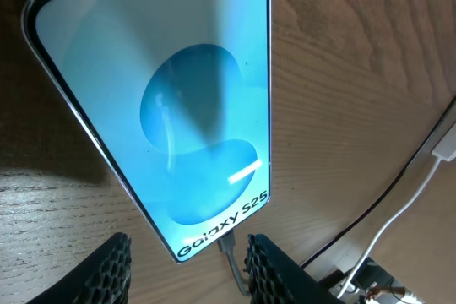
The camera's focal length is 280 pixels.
Operator: How far forward is the phone, measured from the fingertips along where the gripper points, in mm?
Robot: 12
Operator: In the gripper's frame, what is the left/right and up/down move toward the phone, in mm? Count right and down as positive.
Robot: [-8, -60]
